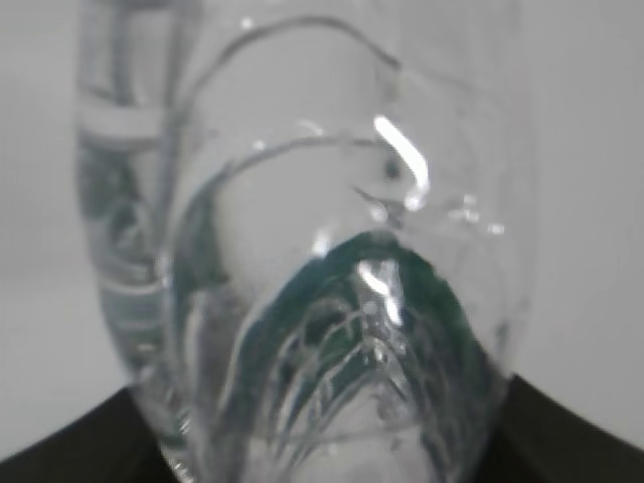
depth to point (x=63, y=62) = 30.1 centimeters
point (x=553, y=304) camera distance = 39.6 centimeters
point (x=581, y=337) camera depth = 39.0 centimeters
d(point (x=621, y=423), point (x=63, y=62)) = 46.4 centimeters
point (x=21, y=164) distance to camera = 29.4 centimeters
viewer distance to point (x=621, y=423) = 37.9 centimeters
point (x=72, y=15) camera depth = 29.9 centimeters
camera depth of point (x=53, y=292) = 33.4 centimeters
